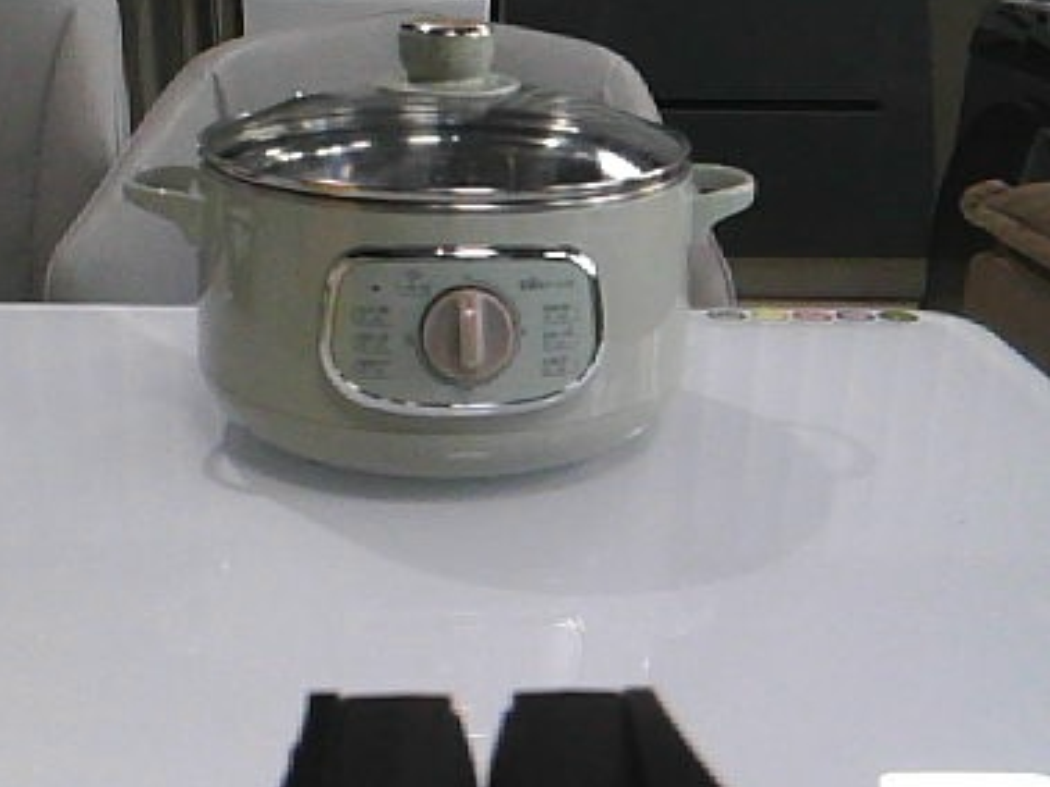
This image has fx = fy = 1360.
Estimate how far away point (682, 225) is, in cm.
64.1
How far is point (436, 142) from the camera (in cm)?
61.9
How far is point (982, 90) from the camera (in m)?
2.234
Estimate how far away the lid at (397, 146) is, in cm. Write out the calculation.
True span ≈ 23.3 cm
Opposite edges: (200, 146), (688, 146)
Apparent span = 688 - 200 = 488 px
Distance from the camera = focal length · true span / apparent span = 1360 · 23.3 / 488 = 64.9 cm
